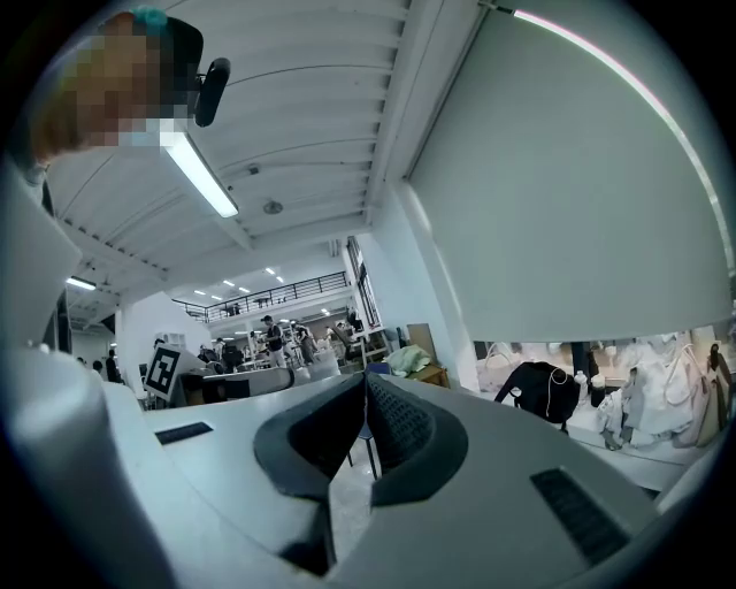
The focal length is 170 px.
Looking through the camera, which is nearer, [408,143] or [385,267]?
[408,143]

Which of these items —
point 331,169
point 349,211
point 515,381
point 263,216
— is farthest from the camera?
point 349,211

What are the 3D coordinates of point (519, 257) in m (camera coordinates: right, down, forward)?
(0.895, -0.202, 0.806)

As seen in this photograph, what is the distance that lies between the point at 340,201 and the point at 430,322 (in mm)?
1994

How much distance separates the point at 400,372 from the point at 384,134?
2173mm

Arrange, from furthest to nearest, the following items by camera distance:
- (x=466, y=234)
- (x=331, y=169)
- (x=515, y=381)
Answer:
(x=331, y=169) > (x=466, y=234) > (x=515, y=381)

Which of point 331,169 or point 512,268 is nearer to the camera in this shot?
point 512,268

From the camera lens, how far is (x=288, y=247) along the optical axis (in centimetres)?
254.4

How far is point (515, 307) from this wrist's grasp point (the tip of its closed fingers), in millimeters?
1254

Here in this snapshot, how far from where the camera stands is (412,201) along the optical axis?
1684mm

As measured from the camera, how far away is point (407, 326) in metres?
2.341

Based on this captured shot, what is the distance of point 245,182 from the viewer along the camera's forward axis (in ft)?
4.719

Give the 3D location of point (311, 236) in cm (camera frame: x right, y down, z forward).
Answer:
(-84.9, -85.7, 254.8)

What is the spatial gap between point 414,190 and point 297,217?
5.477 feet

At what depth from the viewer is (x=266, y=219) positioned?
2.117 metres

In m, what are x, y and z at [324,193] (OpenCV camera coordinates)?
(-0.533, -1.274, 2.047)

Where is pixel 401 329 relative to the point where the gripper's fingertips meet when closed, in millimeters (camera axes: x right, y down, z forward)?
(560, 530, 2478)

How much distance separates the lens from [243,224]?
203.7cm

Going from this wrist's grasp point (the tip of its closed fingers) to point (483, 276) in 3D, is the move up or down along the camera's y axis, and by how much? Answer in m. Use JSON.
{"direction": "up", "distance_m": 0.163}

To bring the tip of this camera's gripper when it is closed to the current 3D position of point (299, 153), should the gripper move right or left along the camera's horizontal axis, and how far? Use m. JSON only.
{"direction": "left", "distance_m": 0.642}

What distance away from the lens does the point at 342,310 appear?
4.175m

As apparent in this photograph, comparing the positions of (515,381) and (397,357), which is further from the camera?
(397,357)

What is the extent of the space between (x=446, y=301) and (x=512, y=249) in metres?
0.751

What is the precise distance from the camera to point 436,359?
1.742 m

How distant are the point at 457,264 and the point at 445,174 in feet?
2.481

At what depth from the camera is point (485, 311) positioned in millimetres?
1172

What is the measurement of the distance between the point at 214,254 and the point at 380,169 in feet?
9.356
